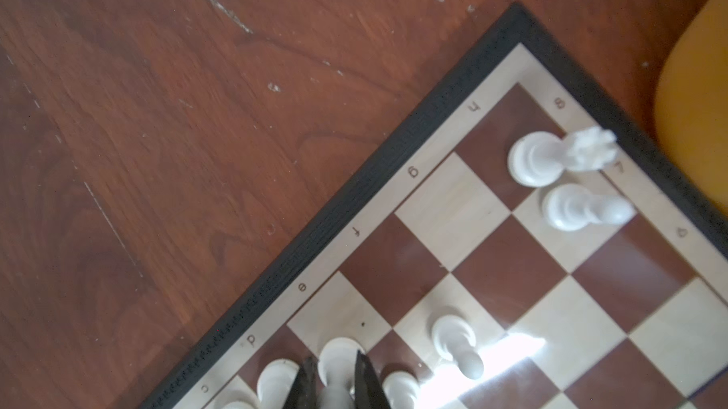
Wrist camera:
Q1. Based on the image, should the gripper go right or left to line up with the brown-and-cream chessboard near x=495, y=272?
(a) left
(b) right
A1. b

Q2. Within the camera frame, is the small white plastic chessman near x=336, y=373 situated up or down from the brown-and-cream chessboard near x=495, y=272?
(a) up
(b) down
A2. b

Q3. Which horizontal direction does the brown-and-cream chessboard near x=495, y=272 take toward the small white plastic chessman near x=336, y=373 in this image, right or left?
(a) right
(b) left
A3. b

